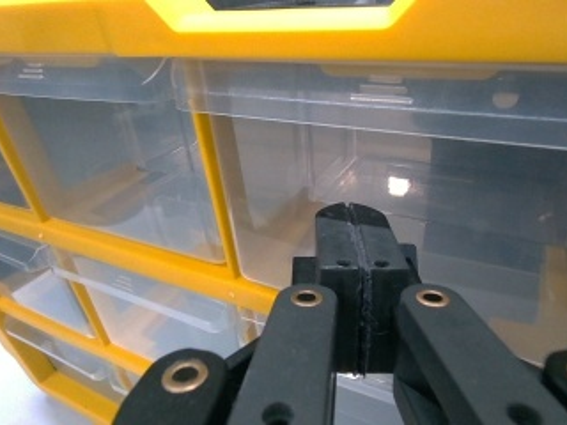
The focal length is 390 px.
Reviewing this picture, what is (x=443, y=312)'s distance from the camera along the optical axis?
0.068 metres

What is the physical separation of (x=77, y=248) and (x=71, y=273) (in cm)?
1.6

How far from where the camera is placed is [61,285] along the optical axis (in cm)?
24.1

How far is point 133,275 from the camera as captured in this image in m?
0.181

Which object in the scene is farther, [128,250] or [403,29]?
[128,250]

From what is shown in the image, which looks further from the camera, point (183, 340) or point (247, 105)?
point (183, 340)

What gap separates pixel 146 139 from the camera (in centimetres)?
14.4

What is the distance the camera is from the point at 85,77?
12.5cm

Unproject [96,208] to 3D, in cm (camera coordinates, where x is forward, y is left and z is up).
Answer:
(18.3, 8.5, 0.2)

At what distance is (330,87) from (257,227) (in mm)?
57

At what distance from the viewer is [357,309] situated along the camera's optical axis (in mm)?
83

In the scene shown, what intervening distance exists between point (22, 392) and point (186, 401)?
424mm

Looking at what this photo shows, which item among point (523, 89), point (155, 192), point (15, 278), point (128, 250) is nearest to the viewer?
point (523, 89)

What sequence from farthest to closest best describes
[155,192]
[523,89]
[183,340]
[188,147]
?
[183,340], [155,192], [188,147], [523,89]

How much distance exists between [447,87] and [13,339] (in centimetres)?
37.7

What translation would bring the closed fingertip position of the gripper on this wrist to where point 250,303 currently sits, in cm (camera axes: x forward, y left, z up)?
(3.8, 3.0, -2.8)

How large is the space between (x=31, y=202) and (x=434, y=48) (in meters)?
0.203

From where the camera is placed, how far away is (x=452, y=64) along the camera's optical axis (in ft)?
0.231

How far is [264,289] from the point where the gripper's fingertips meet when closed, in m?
0.045

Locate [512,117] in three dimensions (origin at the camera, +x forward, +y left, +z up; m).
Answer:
(0.070, -0.044, 0.018)

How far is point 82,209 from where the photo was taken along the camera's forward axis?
190mm

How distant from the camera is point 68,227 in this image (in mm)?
200

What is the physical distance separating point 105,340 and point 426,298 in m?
0.236

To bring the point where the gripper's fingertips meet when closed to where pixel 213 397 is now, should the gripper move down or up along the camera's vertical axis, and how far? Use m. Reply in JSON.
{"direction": "down", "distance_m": 0.020}

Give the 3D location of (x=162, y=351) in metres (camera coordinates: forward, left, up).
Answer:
(0.224, 0.068, -0.079)

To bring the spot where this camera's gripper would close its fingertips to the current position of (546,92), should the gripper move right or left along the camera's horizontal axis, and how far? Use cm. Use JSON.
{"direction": "right", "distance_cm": 3.1}
